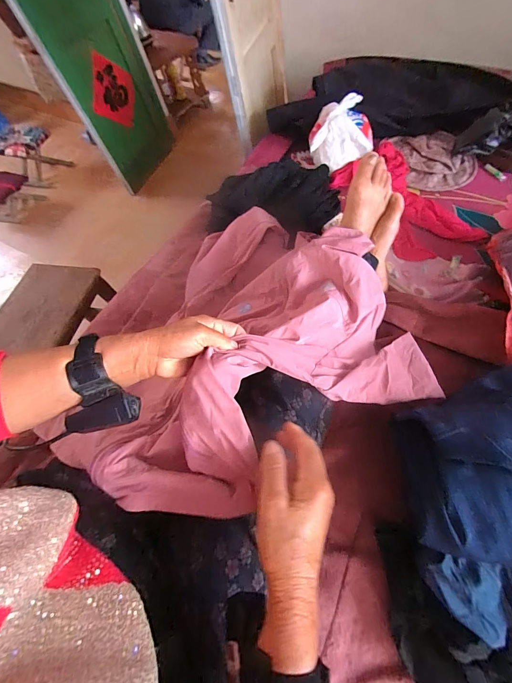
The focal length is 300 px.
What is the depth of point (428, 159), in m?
0.892
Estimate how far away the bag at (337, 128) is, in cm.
89.0
